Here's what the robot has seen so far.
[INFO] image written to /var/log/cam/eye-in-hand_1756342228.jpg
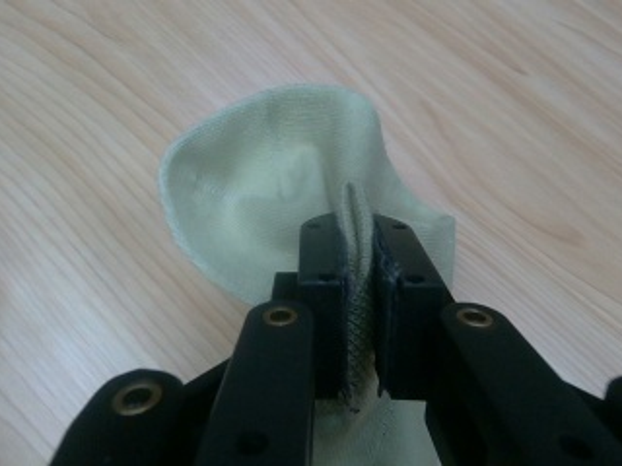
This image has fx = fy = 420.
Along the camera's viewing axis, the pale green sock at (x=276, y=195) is 4.5 inches out.
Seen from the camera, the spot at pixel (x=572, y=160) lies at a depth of 8.3 inches.
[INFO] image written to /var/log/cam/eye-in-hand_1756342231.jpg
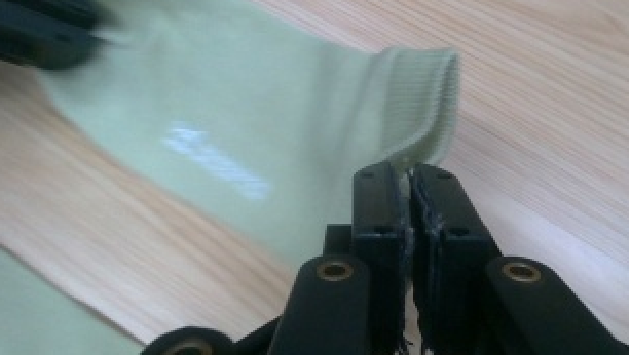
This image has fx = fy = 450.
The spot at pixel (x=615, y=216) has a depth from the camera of 6.0 inches.
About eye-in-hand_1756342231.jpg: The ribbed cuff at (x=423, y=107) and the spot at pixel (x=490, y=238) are 3.2 inches apart.
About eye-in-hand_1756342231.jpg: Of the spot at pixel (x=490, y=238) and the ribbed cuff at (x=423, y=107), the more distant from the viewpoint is the ribbed cuff at (x=423, y=107).
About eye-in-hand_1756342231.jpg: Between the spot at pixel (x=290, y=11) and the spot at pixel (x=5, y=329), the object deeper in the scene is the spot at pixel (x=290, y=11).
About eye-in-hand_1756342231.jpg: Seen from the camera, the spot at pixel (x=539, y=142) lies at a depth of 6.5 inches.
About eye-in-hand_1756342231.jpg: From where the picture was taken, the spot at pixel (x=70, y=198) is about 6.6 inches away.
